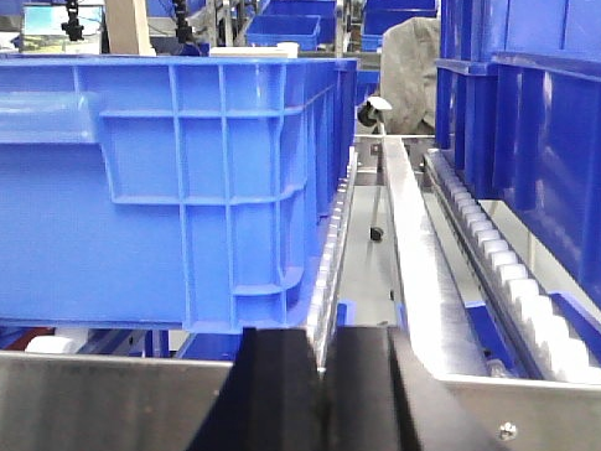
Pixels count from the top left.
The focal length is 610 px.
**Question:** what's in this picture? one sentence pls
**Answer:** A close view of a metal flow rack holding blue plastic bins, with roller tracks running away from the camera and a dark, blurry gripper in the foreground.

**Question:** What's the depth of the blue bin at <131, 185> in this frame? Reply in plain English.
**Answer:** From the viewpoint of this photo, the blue bin at <131, 185> is 32.3 centimeters away.

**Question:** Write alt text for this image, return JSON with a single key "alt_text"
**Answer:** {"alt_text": "Wrist-camera view of blue plastic bins on a metal rack with roller tracks, with dark gripper fingers at the bottom edge"}

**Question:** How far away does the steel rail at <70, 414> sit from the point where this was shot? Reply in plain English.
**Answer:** In camera coordinates, the steel rail at <70, 414> has a depth of 30.3 centimeters.

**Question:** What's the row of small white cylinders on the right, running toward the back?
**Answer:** It's a roller track that bins can slide along.

